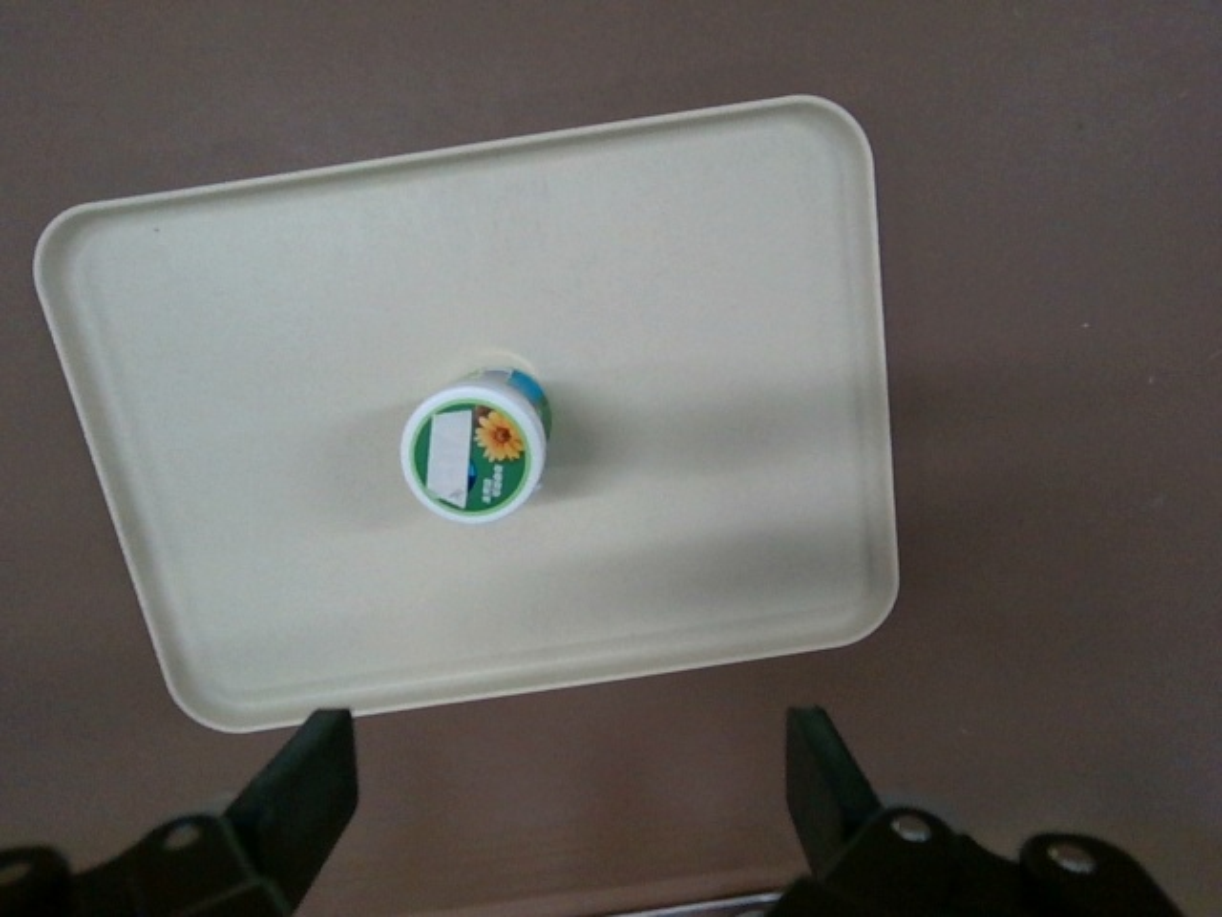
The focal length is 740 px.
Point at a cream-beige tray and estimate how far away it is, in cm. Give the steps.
Pixel: (745, 270)
Endpoints: (99, 479), (885, 361)
Apparent size = √((885 − 99)² + (479 − 361)²) = 795 px
Real size ≈ 38.9 cm
Depth = focal length × real size ÷ apparent size = 740 × 38.9 ÷ 795 = 36.2 cm
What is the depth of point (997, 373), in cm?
36.6
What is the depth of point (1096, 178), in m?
0.345
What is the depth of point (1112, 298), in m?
0.359
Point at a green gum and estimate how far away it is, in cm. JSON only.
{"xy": [476, 453], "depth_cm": 28.1}
